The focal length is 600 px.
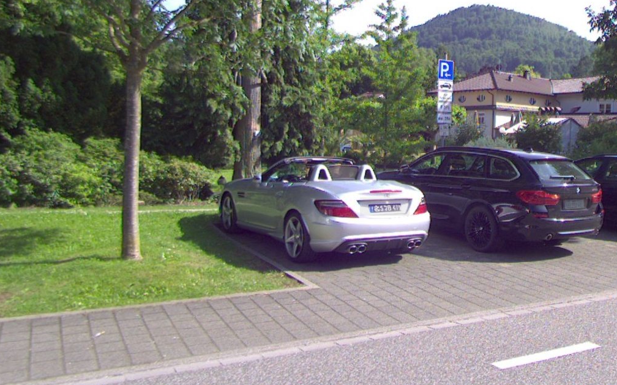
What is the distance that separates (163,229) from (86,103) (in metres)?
13.1

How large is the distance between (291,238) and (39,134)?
42.3 feet

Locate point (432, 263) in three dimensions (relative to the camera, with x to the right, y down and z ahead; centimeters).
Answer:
(161, 89, 774)

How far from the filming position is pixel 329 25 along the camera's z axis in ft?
94.2

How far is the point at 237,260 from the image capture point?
25.6 feet

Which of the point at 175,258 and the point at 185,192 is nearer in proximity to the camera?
the point at 175,258

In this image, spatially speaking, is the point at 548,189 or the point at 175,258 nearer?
the point at 175,258

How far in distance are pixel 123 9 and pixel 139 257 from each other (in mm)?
2682

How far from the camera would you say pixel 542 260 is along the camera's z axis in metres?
7.82

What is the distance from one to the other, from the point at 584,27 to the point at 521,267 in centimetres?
817

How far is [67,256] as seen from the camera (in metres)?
7.41

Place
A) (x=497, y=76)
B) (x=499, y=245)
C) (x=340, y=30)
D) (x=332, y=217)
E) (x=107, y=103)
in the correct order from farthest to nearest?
(x=497, y=76)
(x=340, y=30)
(x=107, y=103)
(x=499, y=245)
(x=332, y=217)

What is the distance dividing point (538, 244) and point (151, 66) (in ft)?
19.9

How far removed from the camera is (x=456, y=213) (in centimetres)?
892

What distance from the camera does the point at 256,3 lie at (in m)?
7.42

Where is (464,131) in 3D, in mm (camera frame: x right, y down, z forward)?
(7597, -2840, 28537)

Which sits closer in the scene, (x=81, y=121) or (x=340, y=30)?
(x=81, y=121)

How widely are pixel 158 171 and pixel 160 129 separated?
4.10m

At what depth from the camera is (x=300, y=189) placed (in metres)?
7.69

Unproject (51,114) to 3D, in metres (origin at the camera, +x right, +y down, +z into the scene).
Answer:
(-7.70, -2.33, 20.16)

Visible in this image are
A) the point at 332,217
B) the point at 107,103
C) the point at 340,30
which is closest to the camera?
the point at 332,217

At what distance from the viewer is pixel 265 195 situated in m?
8.60

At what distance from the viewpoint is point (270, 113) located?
21246mm
